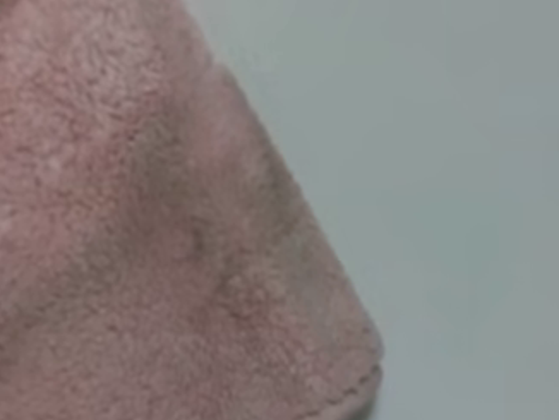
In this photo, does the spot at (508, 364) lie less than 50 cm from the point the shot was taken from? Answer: Yes
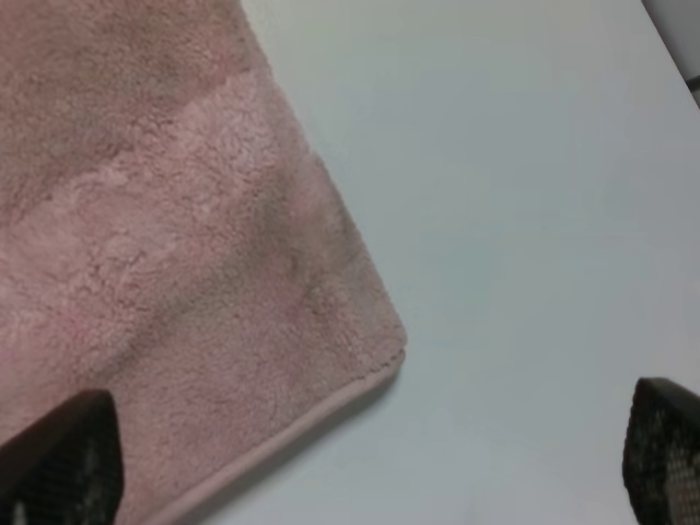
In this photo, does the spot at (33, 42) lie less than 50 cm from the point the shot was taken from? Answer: Yes
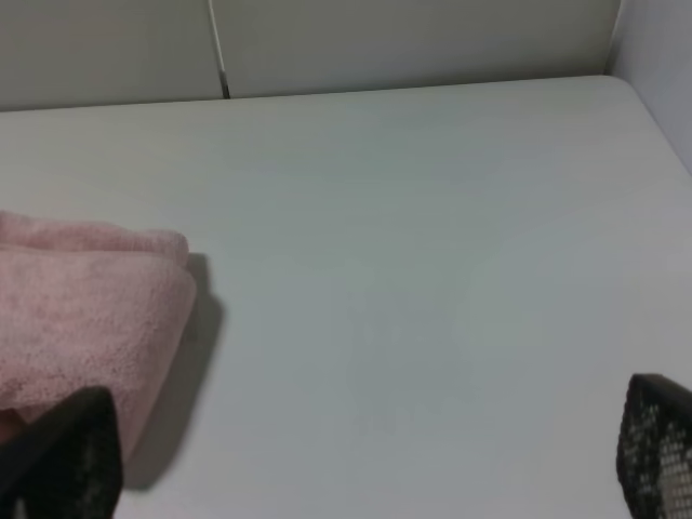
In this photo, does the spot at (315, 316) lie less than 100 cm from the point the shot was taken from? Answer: Yes
